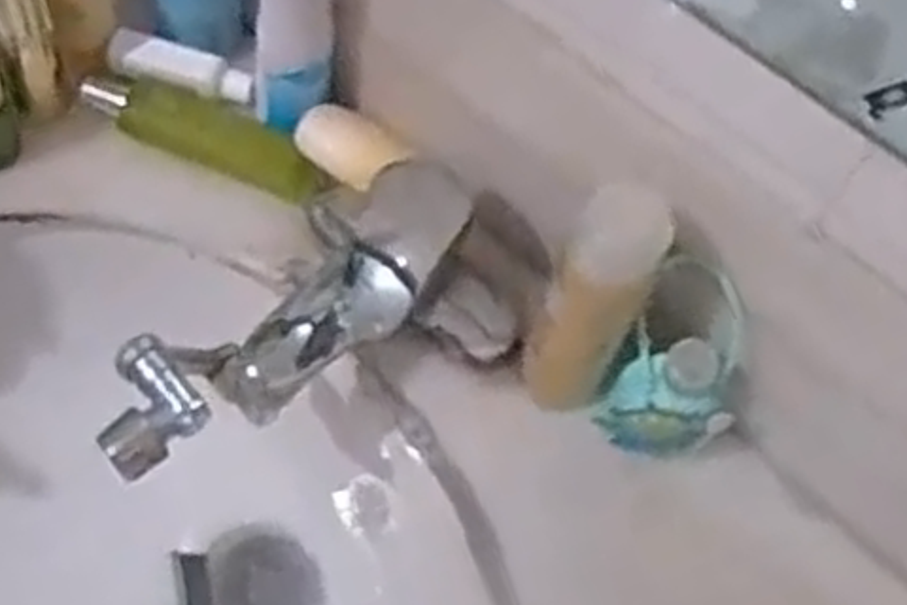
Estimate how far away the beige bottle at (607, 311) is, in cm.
56.2
